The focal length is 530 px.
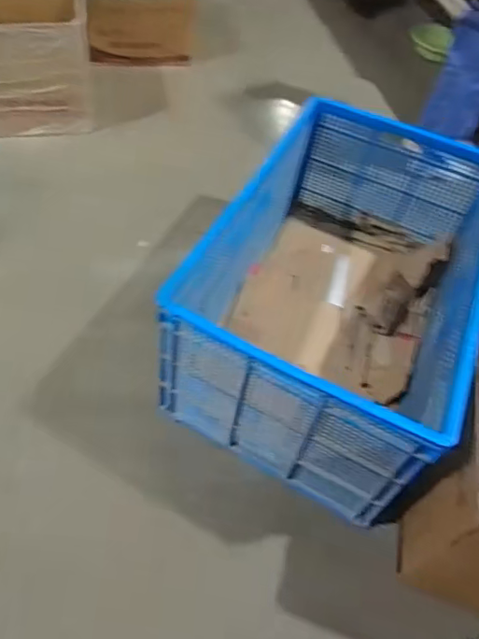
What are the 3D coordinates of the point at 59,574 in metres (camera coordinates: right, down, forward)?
(-0.494, 0.673, 1.531)

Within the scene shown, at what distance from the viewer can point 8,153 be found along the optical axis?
2.00 metres

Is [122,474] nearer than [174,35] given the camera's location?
Yes

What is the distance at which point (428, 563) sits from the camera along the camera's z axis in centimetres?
136.6

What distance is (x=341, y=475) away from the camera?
1.36 metres

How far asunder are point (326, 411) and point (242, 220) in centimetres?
58.2

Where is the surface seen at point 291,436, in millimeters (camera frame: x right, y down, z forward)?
(130, 295, 1491)

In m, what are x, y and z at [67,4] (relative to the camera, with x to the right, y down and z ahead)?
(-0.707, -1.298, 1.978)

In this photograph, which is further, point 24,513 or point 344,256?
point 344,256

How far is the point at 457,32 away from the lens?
1980 millimetres

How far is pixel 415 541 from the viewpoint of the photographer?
138.1 cm

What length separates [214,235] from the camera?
1374 millimetres

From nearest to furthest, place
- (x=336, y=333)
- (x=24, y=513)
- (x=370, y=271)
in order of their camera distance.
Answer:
1. (x=24, y=513)
2. (x=336, y=333)
3. (x=370, y=271)

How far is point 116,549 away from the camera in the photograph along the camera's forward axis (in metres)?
1.59

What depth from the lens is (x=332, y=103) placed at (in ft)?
5.82

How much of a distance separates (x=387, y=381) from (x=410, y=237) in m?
0.55

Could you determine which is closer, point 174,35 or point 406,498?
point 406,498

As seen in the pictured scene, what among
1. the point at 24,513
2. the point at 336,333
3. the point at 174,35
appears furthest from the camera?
the point at 174,35

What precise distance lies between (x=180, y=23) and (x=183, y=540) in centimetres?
215.4

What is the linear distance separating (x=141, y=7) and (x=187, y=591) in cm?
229.9

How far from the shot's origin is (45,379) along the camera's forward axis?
1.56 metres

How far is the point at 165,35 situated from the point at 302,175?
105.8 centimetres

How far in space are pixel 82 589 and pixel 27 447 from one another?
0.40 metres
